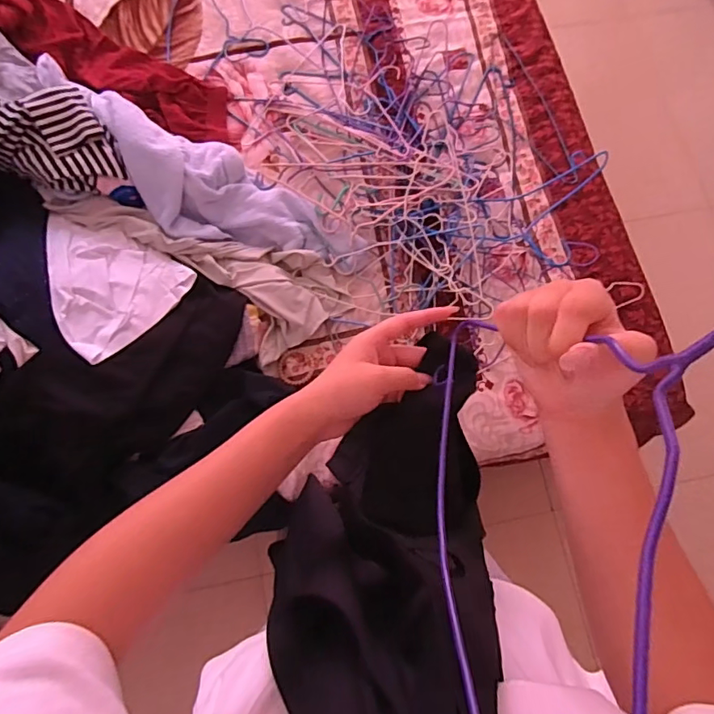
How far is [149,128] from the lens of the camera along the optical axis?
37.63 inches

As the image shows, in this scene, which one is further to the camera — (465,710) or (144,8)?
(144,8)

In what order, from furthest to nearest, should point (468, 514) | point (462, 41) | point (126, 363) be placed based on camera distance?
point (462, 41) → point (126, 363) → point (468, 514)

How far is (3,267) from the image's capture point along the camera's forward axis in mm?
839

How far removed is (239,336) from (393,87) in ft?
2.191

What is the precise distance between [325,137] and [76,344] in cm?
64.7

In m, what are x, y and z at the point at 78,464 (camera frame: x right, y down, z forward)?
(-0.453, 0.171, 0.846)

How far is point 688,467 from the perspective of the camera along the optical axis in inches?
57.88

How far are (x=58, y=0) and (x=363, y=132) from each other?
72.9cm

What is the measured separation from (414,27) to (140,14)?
2.130 feet

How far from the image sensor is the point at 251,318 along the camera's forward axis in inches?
37.07

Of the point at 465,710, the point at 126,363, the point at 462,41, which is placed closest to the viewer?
the point at 465,710

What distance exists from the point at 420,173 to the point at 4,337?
0.812 m

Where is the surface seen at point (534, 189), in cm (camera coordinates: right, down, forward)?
(38.3, -36.7, 106.3)

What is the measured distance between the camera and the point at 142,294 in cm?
90.1

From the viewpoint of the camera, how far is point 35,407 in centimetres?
80.9

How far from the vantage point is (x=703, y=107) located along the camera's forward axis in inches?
65.04

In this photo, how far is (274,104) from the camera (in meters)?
1.105

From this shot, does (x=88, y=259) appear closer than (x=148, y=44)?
Yes

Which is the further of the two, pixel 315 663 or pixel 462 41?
pixel 462 41

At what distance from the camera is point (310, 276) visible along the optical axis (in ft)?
3.301

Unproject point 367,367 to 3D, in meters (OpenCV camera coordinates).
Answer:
(0.009, 0.006, 0.404)

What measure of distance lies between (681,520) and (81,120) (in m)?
1.747
